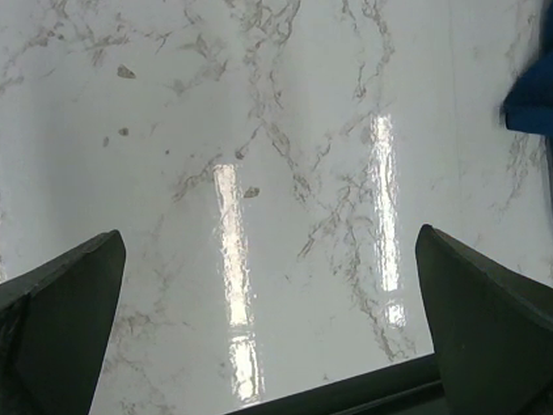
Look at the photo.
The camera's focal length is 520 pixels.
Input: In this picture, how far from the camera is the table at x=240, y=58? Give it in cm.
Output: 31.3
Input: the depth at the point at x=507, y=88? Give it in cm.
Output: 39.9
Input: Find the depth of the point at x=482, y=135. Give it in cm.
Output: 39.4
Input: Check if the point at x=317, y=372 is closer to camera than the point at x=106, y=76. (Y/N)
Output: N
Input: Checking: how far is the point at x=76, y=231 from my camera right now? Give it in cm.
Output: 28.6
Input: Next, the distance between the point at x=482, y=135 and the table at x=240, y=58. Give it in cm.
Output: 20.2
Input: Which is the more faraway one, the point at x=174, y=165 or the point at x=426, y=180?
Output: point at x=426, y=180
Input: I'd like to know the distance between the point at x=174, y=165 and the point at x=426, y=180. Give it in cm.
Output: 18.5
